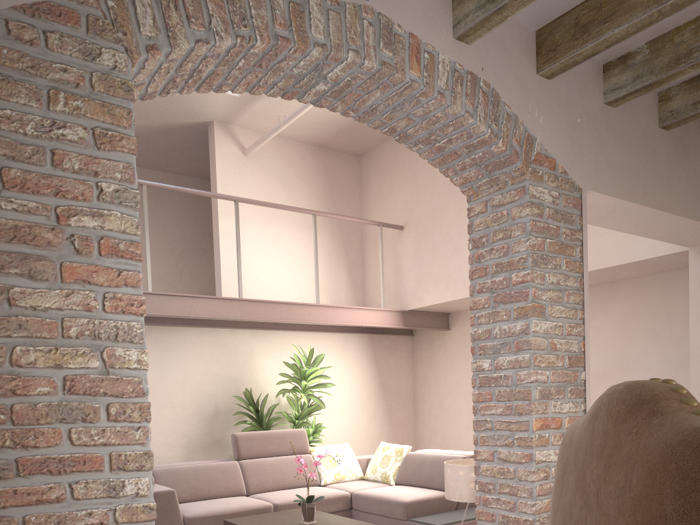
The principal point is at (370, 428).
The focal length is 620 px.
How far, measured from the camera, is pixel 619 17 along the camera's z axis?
2.54 metres

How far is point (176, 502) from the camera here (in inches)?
185

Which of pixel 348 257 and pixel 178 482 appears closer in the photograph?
pixel 178 482

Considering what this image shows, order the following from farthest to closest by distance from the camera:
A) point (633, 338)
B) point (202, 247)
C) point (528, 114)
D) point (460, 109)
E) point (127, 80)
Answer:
point (202, 247), point (633, 338), point (528, 114), point (460, 109), point (127, 80)

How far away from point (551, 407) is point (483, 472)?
483 mm

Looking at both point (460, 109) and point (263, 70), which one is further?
point (460, 109)

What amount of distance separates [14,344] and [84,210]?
0.43 meters

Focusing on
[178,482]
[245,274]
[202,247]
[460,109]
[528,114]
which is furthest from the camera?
[202,247]

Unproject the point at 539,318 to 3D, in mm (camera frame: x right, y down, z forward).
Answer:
(803, -523, 2948)

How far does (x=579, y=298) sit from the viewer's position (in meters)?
3.11

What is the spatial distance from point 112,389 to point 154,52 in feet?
3.34

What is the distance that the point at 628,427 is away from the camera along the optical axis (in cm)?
73

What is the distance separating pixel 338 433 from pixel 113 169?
580 cm

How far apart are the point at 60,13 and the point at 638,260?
436cm

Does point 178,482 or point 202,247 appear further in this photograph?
point 202,247

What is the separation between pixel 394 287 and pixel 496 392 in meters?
4.53

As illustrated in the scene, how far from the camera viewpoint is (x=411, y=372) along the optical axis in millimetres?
8208

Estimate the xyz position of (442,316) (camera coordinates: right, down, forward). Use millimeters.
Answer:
(874, -1358, 7564)

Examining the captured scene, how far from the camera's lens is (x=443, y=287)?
669 cm

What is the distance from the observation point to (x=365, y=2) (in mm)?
2307

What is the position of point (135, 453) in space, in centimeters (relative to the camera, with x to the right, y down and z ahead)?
(-70, 8, 184)

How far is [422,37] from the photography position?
2473 mm

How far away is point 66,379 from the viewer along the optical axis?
1732 millimetres
